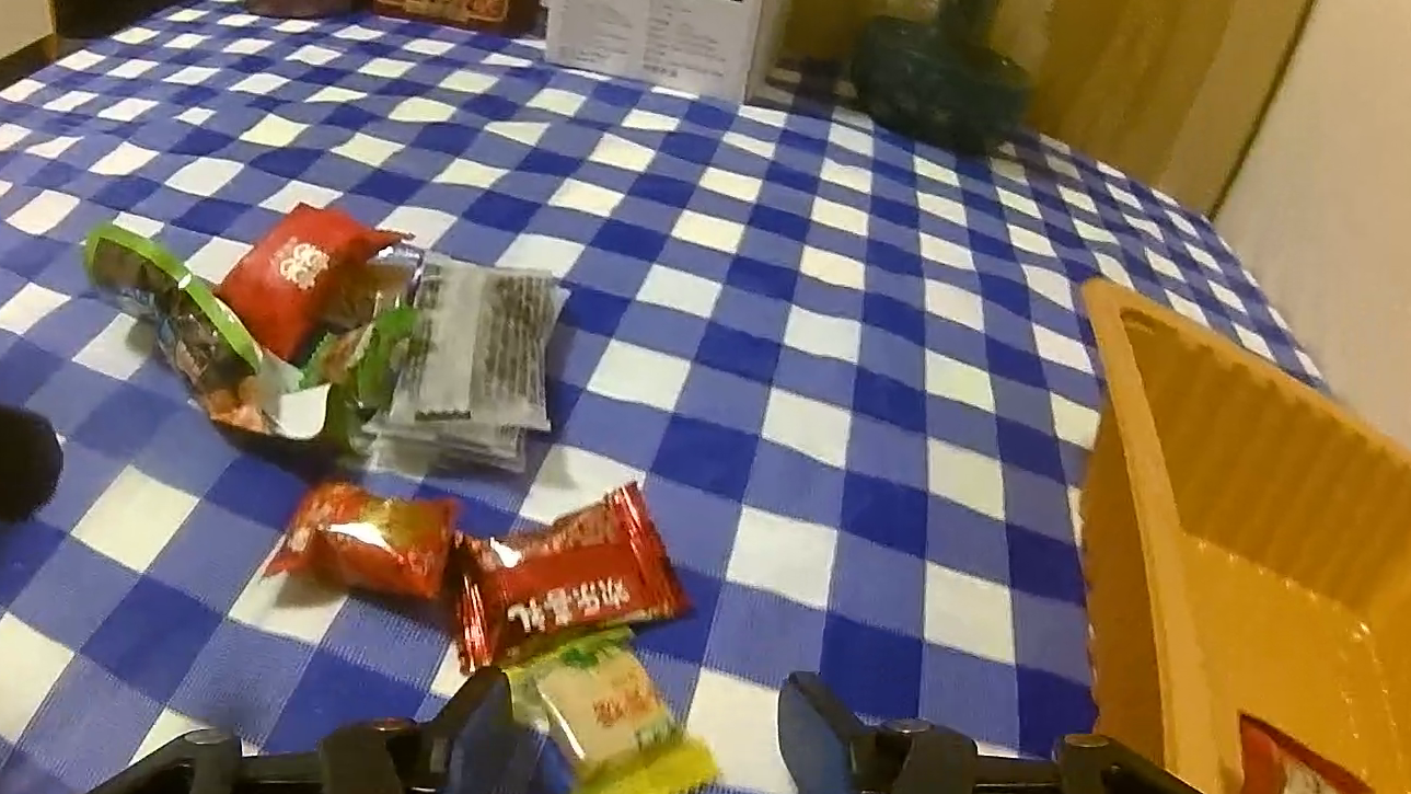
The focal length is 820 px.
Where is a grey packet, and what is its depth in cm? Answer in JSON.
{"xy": [478, 360], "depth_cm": 22.0}
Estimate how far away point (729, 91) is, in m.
0.461
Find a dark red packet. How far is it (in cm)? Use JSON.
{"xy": [571, 590], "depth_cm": 18.4}
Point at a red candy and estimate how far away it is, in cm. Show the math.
Position in the image: (374, 547)
Opposite edges: (355, 589), (372, 493)
Size in the image = sqrt((372 - 355)^2 + (589 - 493)^2) = 97 px
True size: about 2.2 cm
Distance from the camera = focal length * true size / size in the image = 820 * 2.2 / 97 = 18.6 cm
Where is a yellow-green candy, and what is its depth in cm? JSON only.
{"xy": [621, 727], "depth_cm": 16.4}
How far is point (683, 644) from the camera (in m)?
0.193
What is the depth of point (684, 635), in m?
0.195
